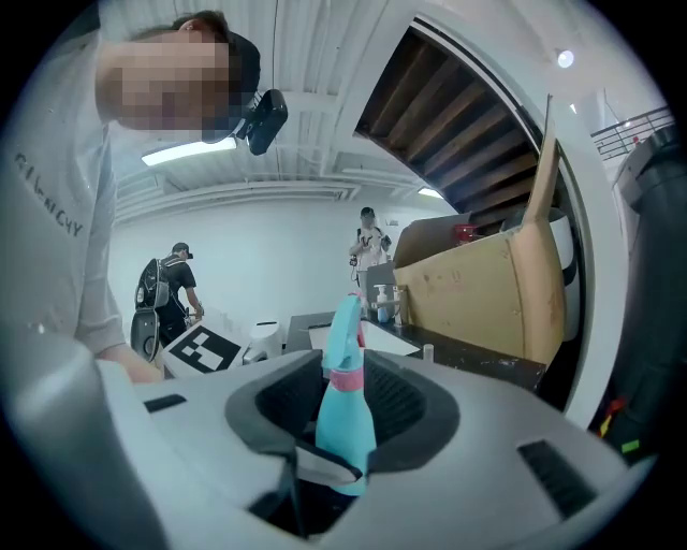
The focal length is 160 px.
How far does the camera sit from the surface at (325, 188), in feet? 7.9ft
Please tell me the depth of the surface at (463, 215) as seen from the camera. Report lengths in feet. 2.3ft
Could you estimate how far the surface at (449, 269) is from the camera, in feet? 1.3ft
What is the depth separation between the surface at (323, 324) and the surface at (220, 198), the farther of the two, in feet? 4.6ft
Which is nearer to us in this shot, the surface at (207, 223) or the surface at (295, 135)? the surface at (295, 135)
